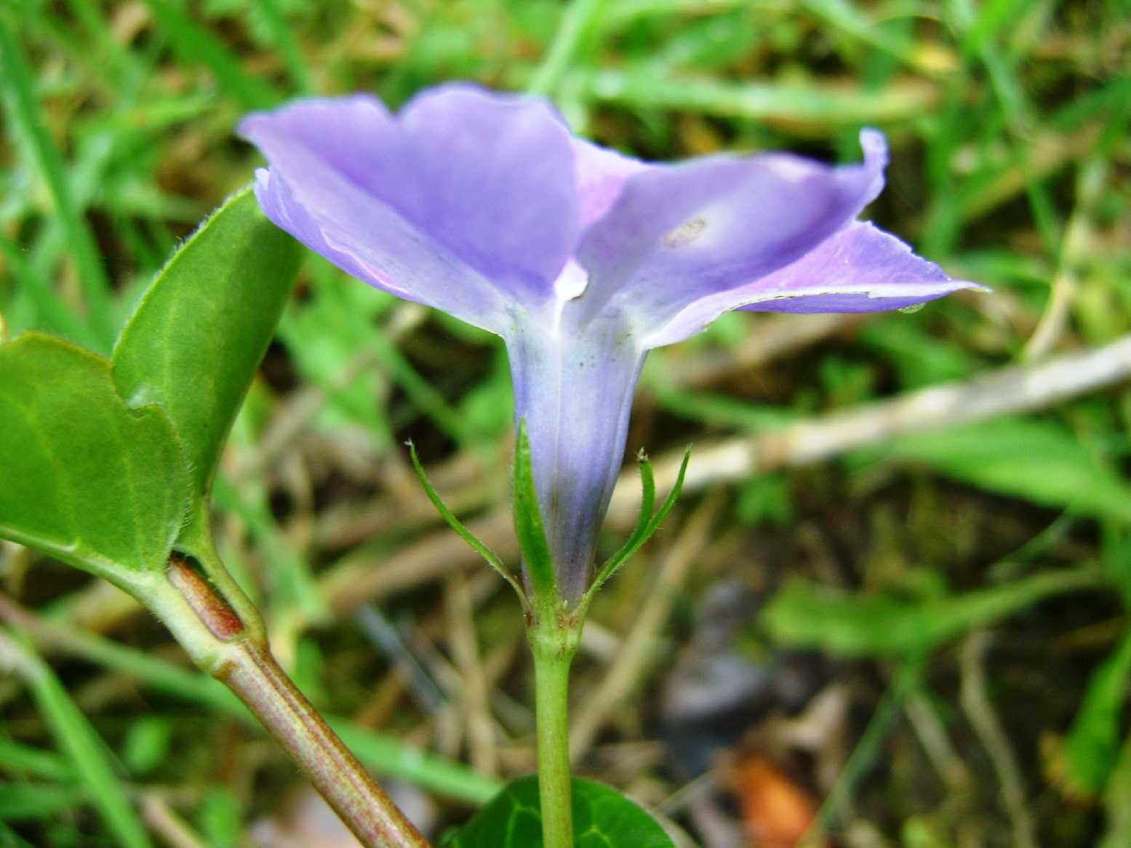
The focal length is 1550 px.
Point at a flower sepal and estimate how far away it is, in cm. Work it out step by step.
Location: (643, 521)
Endpoints: (584, 609), (688, 446)
Size in the image = √((688 - 584)² + (609 - 446)²) = 193 px
True size ≈ 1.1 cm
Distance = focal length · true size / size in the image = 1550 · 1.1 / 193 = 8.8 cm
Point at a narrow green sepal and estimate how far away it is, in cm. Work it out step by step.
Location: (533, 526)
Endpoints: (519, 422), (544, 603)
Size in the image = √((544 - 519)² + (603 - 422)²) = 183 px
True size ≈ 1.0 cm
Distance = focal length · true size / size in the image = 1550 · 1.0 / 183 = 8.5 cm
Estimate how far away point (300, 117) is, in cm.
7.7
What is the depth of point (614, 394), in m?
0.097
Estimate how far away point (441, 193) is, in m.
0.080
